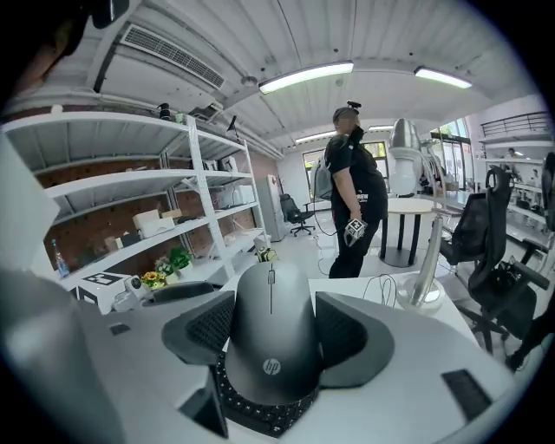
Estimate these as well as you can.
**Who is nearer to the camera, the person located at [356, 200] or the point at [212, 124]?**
The closer one is the person located at [356, 200].

